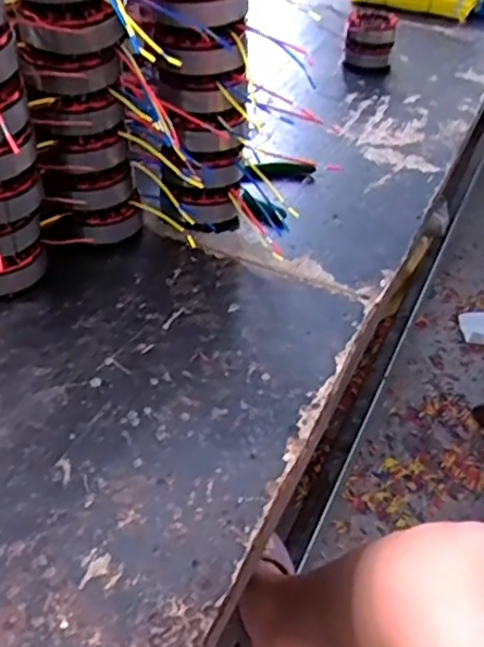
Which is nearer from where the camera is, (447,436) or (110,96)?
(110,96)

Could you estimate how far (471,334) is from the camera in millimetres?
1384

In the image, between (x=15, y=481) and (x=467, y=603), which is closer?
(x=467, y=603)

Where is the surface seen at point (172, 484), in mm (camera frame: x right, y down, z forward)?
(-48, 110, 452)

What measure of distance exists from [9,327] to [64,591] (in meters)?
0.254

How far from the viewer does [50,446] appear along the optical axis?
1.547ft

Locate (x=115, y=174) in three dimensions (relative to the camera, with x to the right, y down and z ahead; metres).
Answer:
(-0.120, -0.141, 0.629)

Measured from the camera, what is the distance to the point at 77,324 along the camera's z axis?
57.6cm

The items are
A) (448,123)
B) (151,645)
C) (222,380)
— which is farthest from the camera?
(448,123)

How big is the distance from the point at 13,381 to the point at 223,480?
18.9 centimetres

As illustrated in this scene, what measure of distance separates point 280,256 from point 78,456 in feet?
0.932

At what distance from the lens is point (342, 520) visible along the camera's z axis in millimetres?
1076

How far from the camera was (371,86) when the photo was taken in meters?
1.071

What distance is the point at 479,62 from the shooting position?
3.790ft

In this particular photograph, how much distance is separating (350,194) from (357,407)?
0.404 meters

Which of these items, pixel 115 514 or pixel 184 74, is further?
pixel 184 74

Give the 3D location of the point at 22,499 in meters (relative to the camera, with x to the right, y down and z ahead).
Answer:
(-0.144, 0.115, 0.435)

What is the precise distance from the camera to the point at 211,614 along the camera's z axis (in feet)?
1.251

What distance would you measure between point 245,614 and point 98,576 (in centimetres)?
38.0

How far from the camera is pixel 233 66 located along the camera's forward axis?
1.976 feet

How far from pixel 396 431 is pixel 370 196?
57.8 cm

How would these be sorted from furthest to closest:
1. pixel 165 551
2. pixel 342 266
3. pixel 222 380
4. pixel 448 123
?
pixel 448 123
pixel 342 266
pixel 222 380
pixel 165 551

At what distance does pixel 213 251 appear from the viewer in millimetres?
671
